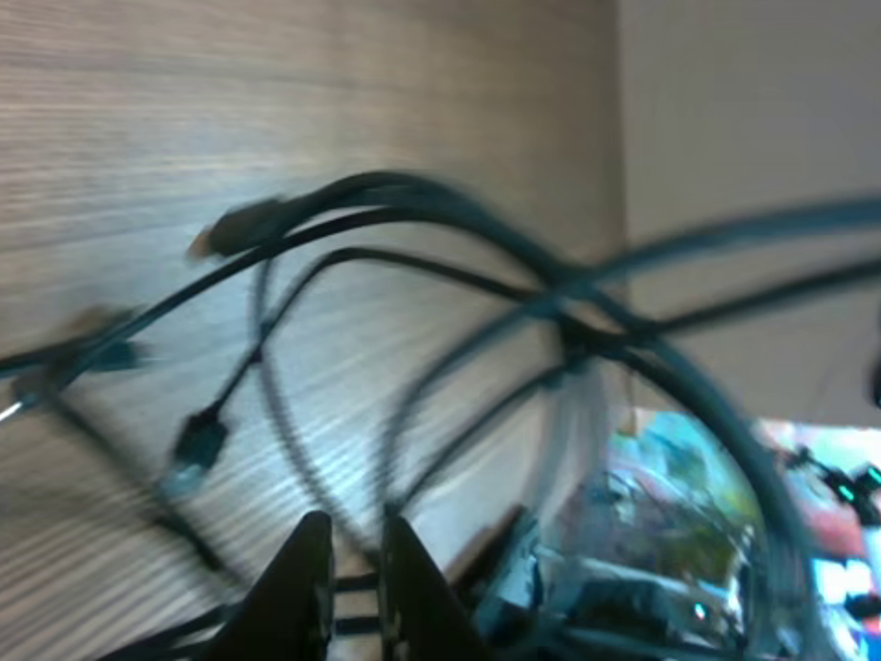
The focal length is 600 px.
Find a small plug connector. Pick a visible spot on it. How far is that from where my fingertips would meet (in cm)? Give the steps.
Where the fingertips would meet: pixel (356, 543), depth ≈ 9.5 cm
Small plug connector: pixel (204, 430), depth ≈ 30.0 cm
Forward = object depth − fingertip depth = 30.0 − 9.5 = 20.5 cm
Right of the fingertips ≈ -7.9 cm
Down from the fingertips ≈ 1.6 cm
Straight-line distance = √(forward² + right² + down²) = √(20.5² + (-7.9)² + 1.6²) = 22.0 cm
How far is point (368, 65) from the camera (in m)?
0.384
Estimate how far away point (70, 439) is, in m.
0.247
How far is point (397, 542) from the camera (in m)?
0.080
